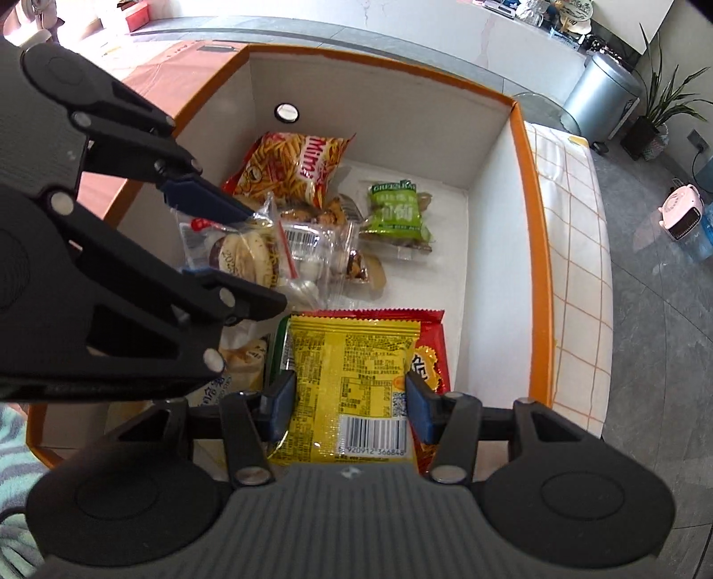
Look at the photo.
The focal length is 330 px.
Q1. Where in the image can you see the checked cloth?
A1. (575, 250)

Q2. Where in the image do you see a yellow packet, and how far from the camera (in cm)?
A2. (352, 370), 13.5 cm

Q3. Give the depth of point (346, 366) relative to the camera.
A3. 13.6 cm

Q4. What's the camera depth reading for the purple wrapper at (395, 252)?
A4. I can't spot any purple wrapper.

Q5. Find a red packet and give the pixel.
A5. (430, 352)

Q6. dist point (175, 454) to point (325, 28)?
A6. 174.1 cm

